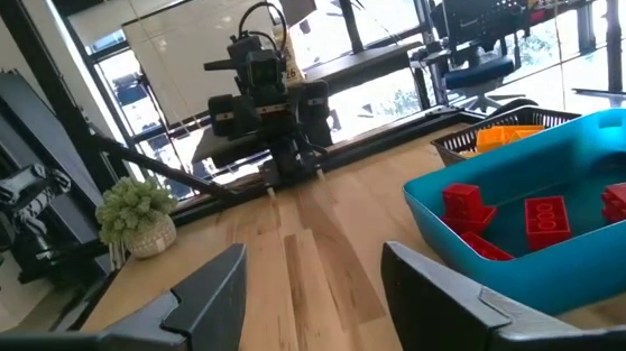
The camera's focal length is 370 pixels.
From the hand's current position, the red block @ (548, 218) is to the right.
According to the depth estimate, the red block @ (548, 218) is thirty-four centimetres from the camera.
